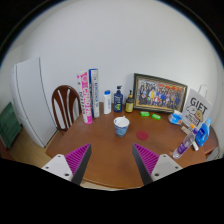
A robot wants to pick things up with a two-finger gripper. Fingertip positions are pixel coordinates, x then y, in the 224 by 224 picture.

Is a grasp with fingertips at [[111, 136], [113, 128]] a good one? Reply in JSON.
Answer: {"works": false, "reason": "finger_hits_object"}

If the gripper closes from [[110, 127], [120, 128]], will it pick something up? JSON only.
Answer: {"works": false, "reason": "slips"}

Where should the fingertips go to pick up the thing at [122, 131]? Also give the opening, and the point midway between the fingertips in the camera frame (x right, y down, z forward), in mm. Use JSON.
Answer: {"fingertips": [[113, 128], [128, 128]], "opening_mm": 89, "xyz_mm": [52, 103, 509]}

